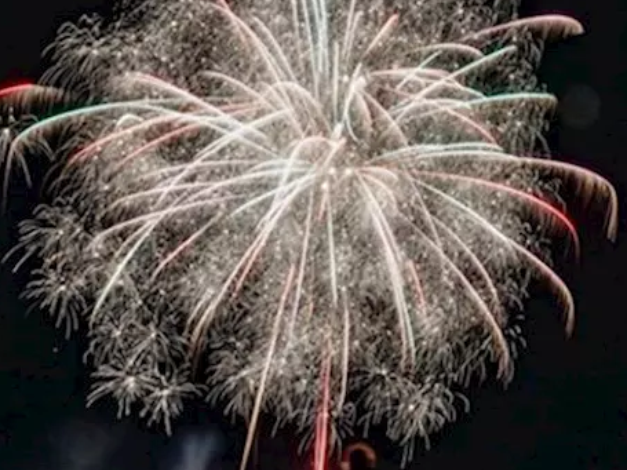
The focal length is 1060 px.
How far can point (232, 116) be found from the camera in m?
20.4

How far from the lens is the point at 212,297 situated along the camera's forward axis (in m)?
21.3

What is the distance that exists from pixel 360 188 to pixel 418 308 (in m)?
2.82

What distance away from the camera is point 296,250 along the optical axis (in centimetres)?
2190

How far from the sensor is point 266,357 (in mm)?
21971

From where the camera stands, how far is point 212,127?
66.6 feet

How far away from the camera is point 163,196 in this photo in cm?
2049

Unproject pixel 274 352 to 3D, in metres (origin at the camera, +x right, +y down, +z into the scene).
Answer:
(-0.80, 2.44, 22.02)

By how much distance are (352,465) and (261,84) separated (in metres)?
15.4

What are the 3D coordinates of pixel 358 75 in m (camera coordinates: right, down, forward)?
(0.88, -3.06, 20.42)

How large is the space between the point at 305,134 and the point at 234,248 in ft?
9.33

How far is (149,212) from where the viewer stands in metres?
20.3

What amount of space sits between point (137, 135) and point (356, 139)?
13.8 ft

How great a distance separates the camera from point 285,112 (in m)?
20.5

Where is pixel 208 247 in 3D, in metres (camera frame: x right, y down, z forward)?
(-2.15, 0.25, 21.86)

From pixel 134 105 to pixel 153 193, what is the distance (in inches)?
65.9

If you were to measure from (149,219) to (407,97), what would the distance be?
545 centimetres

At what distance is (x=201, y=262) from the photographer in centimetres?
2176
